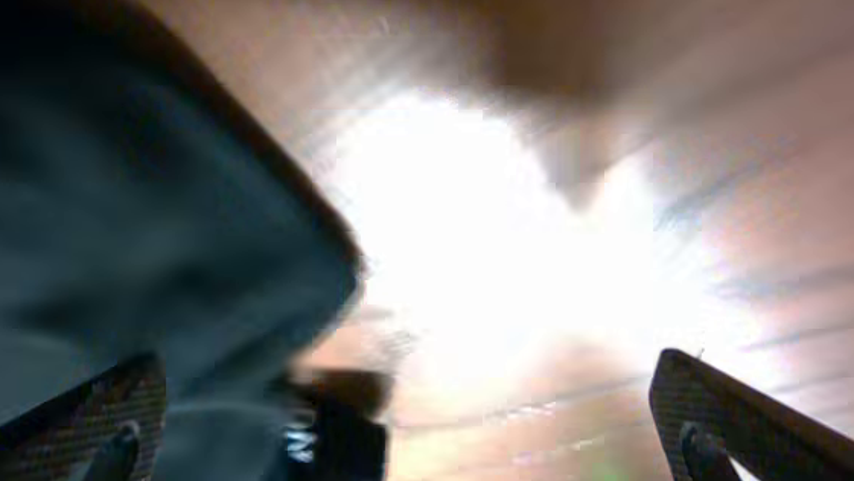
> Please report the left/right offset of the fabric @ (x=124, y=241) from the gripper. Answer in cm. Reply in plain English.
The arm's lateral step to align the jaws with the fabric @ (x=124, y=241) is 6.9 cm left.
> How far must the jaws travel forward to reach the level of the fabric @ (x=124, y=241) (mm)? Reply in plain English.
The approach-axis offset between the TCP and the fabric @ (x=124, y=241) is 34 mm.
